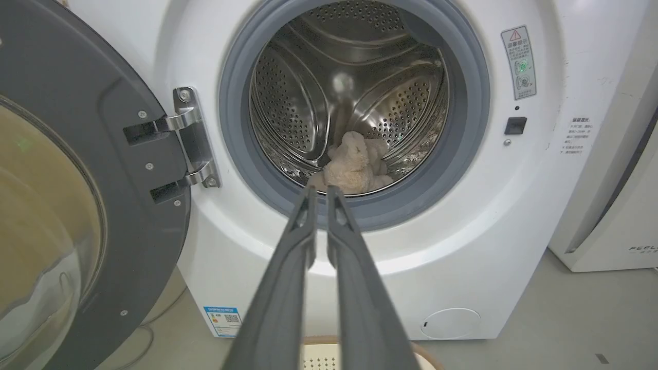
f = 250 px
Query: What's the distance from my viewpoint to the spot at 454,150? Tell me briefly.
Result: From the lens, the spot at 454,150 is about 337 millimetres away.
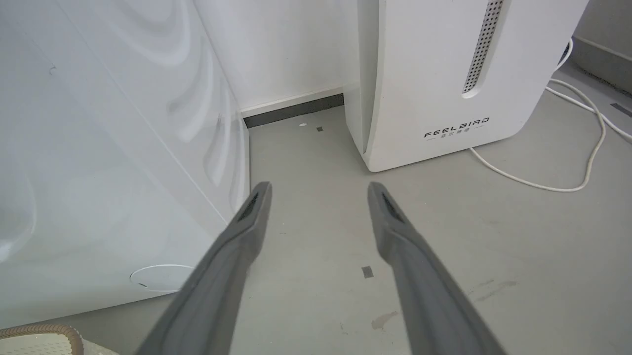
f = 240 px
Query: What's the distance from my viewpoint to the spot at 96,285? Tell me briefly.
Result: From the lens, the spot at 96,285 is about 368 millimetres away.
